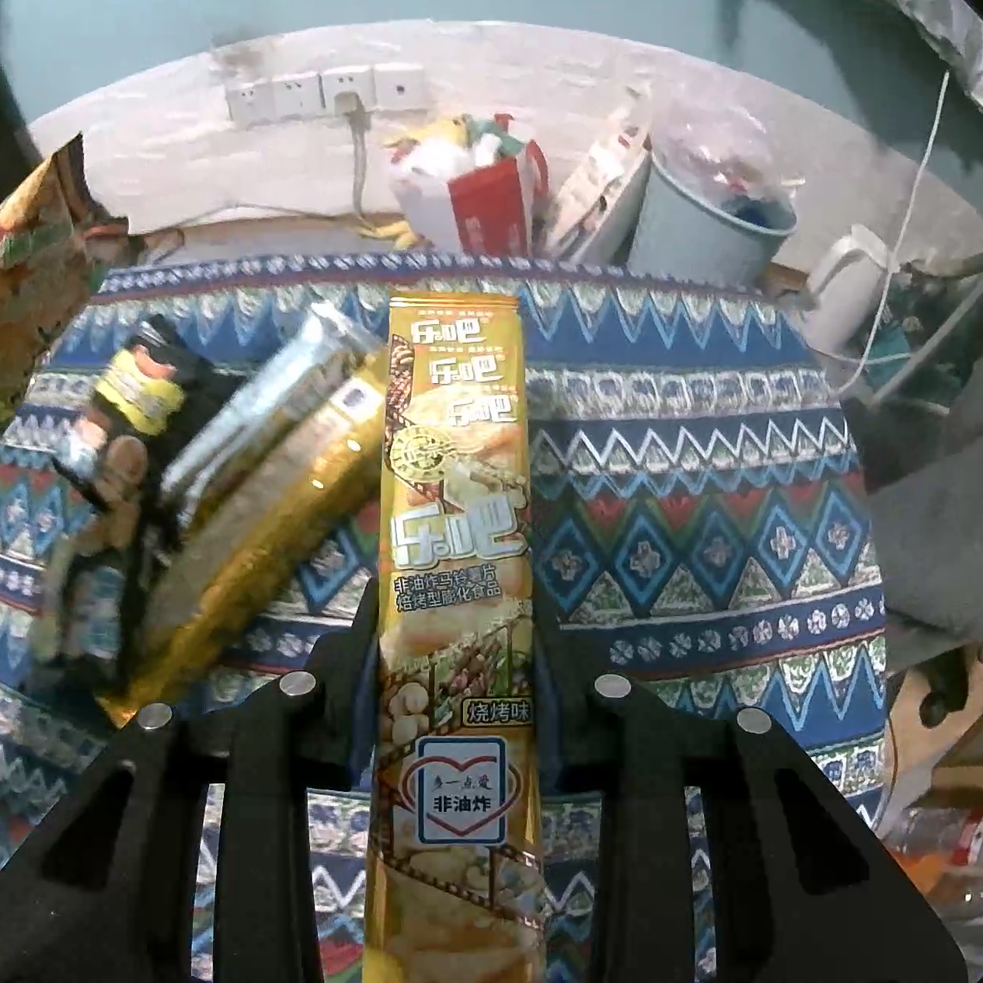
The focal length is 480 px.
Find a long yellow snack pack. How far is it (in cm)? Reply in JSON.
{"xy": [456, 886], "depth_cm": 7.2}
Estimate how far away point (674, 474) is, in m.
0.219
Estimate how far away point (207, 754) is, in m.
0.063
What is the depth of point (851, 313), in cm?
63.8
